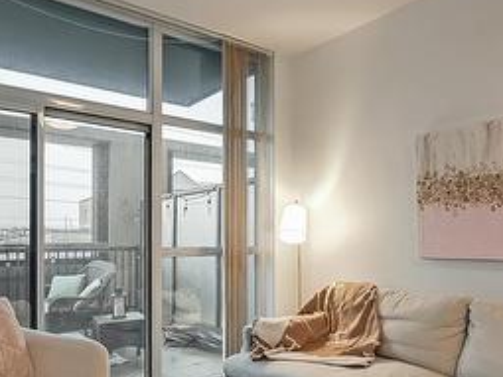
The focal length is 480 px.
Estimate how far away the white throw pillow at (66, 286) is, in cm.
318.2
